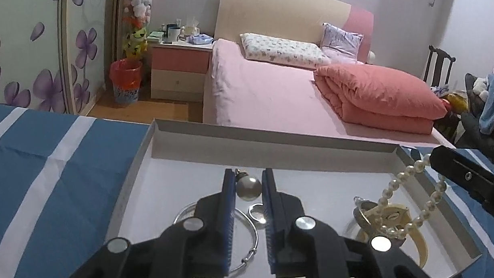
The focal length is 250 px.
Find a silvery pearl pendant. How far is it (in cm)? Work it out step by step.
Position in the image: (248, 186)
Edges: (248, 174), (248, 201)
Size in the image = 201 - 174 = 27 px
Real size ≈ 1.4 cm
Depth = focal length * real size / size in the image = 250 * 1.4 / 27 = 13.0 cm
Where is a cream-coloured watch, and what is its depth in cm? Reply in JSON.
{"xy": [390, 216], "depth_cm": 18.6}
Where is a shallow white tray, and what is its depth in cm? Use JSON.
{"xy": [273, 142], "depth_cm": 28.1}
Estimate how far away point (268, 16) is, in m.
1.98
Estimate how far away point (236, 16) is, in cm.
194.6
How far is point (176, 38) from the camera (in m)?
1.78
